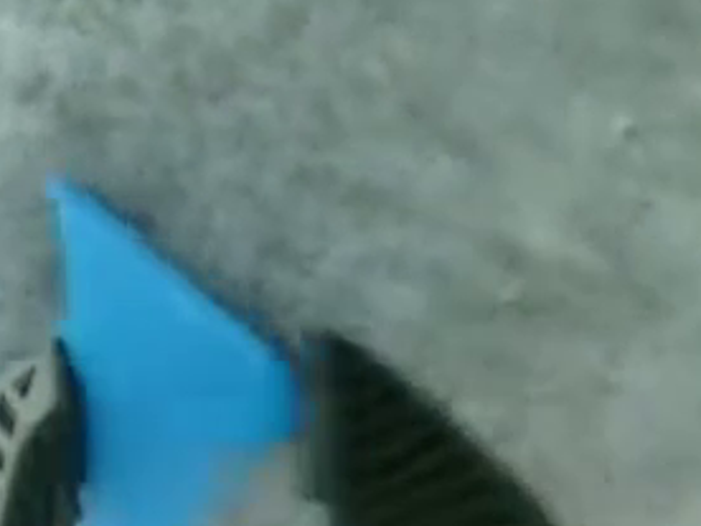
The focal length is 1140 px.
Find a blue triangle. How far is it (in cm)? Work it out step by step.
Pixel: (158, 395)
Edge pixels: (81, 403), (299, 383)
Apparent size = sqrt((299 - 81)**2 + (403 - 383)**2) = 219 px
True size ~ 2.2 cm
Depth = focal length * true size / apparent size = 1140 * 2.2 / 219 = 11.5 cm
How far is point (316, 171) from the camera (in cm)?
11.6
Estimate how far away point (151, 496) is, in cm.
12.0
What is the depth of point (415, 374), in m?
0.124
